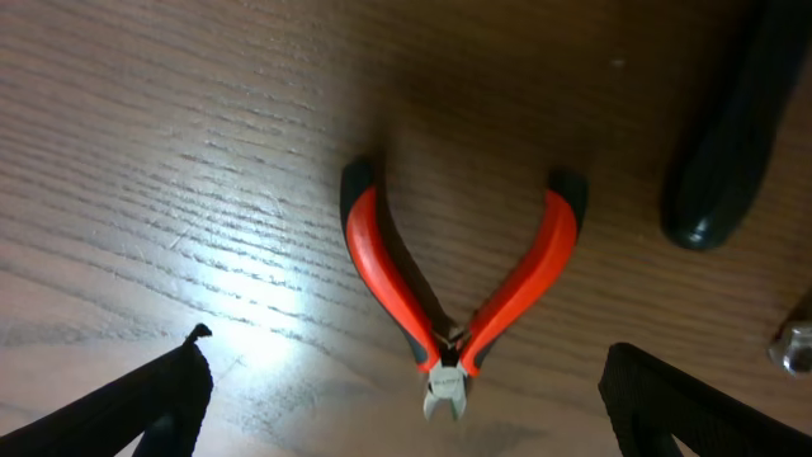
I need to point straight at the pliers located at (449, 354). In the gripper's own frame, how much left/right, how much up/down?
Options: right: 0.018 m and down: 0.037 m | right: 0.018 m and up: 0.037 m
right: 0.018 m and down: 0.037 m
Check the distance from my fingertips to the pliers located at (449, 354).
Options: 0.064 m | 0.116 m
0.064 m
